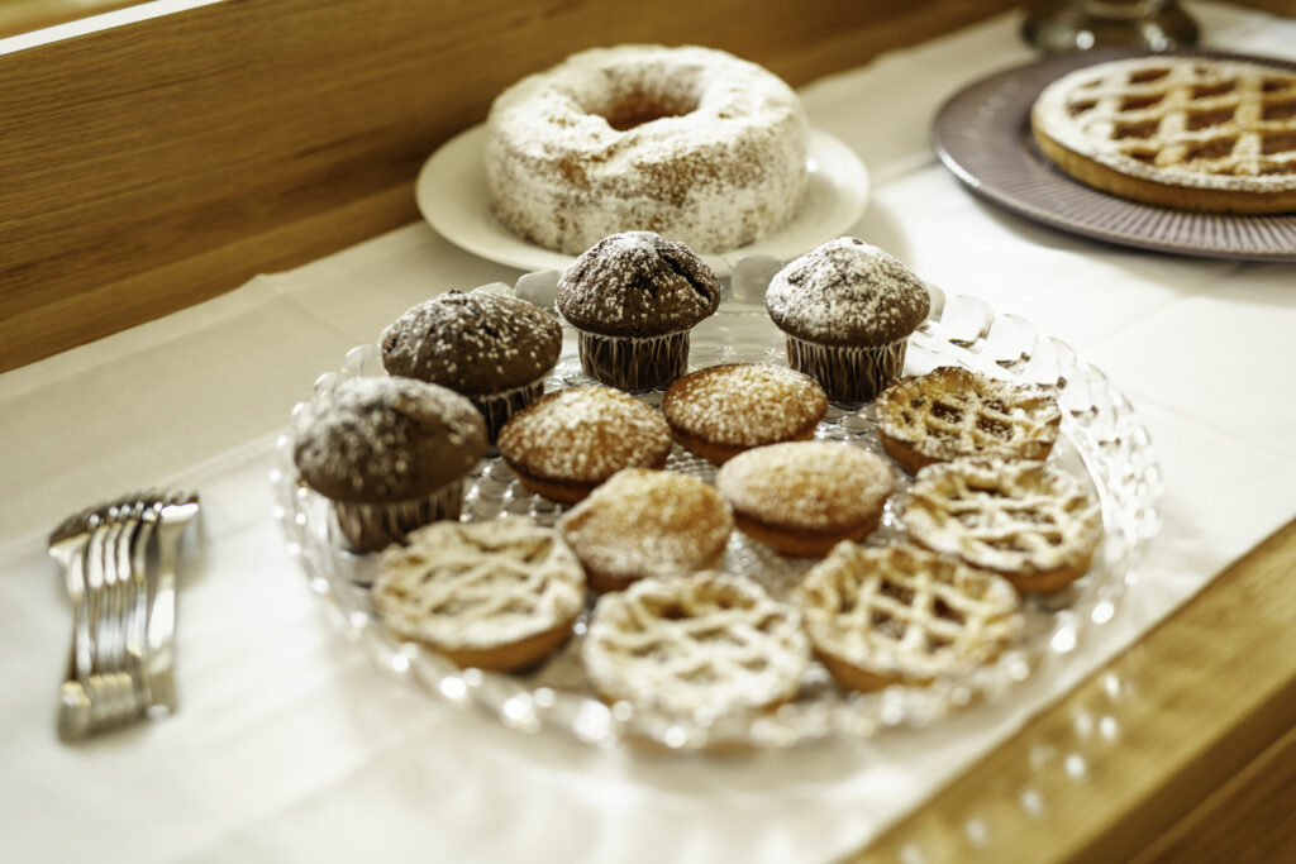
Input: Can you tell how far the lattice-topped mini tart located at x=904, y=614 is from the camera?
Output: 27.5 inches.
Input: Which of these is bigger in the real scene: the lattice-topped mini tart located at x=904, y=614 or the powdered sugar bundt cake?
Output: The powdered sugar bundt cake.
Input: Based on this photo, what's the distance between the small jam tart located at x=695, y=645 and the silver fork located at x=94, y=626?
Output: 9.5 inches.
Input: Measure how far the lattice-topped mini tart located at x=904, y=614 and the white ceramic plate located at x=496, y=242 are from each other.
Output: 15.5 inches.
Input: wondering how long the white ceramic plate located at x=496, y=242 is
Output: 10.0 inches.
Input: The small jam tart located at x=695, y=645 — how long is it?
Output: 3.3 inches.
